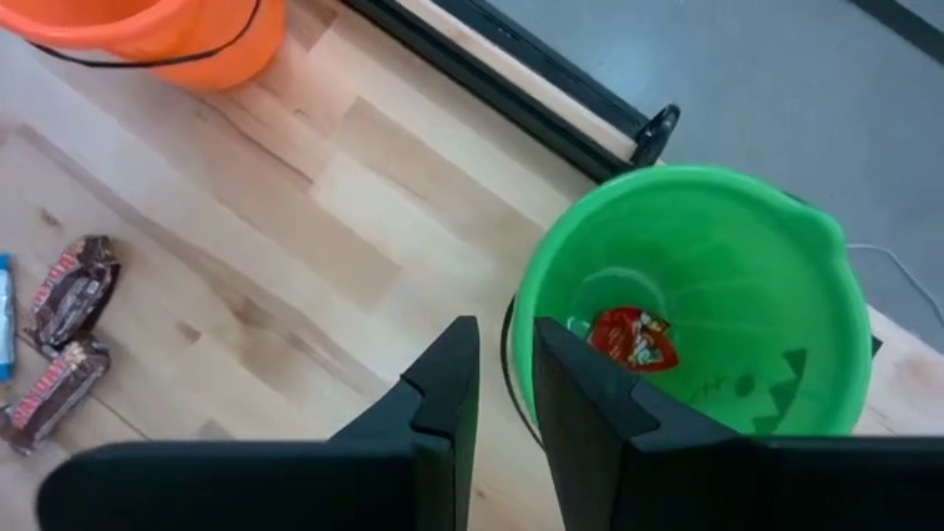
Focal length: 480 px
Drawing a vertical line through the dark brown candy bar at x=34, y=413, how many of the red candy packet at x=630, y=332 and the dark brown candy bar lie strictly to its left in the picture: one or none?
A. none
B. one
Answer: A
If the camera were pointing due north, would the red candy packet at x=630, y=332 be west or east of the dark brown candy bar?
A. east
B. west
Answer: A
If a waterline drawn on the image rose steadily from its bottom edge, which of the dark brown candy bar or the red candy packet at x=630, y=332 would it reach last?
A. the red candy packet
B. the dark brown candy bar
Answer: A
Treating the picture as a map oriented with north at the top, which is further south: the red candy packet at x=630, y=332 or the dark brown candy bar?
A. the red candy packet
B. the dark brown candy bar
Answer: B
